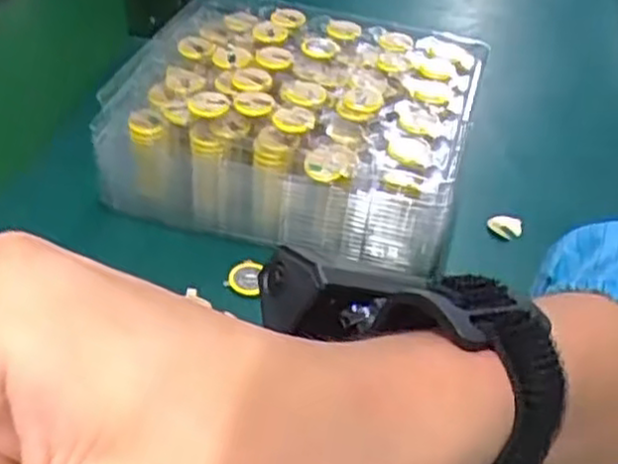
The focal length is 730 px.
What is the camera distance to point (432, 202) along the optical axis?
1.052 feet

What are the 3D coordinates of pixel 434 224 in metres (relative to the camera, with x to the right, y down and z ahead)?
(0.057, -0.003, 0.330)

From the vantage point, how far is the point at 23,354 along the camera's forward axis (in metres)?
0.131

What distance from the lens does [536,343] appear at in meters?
0.193

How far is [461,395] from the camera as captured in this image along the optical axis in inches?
6.88

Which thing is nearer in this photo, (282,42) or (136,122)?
(136,122)

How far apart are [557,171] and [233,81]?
0.223 meters

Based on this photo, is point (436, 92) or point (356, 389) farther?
point (436, 92)

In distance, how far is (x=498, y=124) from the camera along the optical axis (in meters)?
0.465

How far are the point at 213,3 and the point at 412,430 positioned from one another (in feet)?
1.068

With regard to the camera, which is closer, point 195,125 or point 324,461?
point 324,461

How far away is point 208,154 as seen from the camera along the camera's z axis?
341 millimetres

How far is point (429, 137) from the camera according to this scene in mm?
337

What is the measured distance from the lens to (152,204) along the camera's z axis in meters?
0.361

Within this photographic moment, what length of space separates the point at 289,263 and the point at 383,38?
20.6cm

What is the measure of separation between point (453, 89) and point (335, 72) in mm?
61

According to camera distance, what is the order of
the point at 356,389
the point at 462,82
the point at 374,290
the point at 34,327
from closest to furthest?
the point at 34,327
the point at 356,389
the point at 374,290
the point at 462,82

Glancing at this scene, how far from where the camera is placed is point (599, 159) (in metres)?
0.477

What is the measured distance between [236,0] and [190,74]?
0.084 metres

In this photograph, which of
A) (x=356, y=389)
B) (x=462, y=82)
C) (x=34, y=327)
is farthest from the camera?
(x=462, y=82)

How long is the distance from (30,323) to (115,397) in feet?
0.067

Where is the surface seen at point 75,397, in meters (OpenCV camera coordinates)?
(-0.042, 0.030, 0.132)

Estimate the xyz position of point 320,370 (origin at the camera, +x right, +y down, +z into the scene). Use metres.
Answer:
(0.003, 0.031, 0.163)
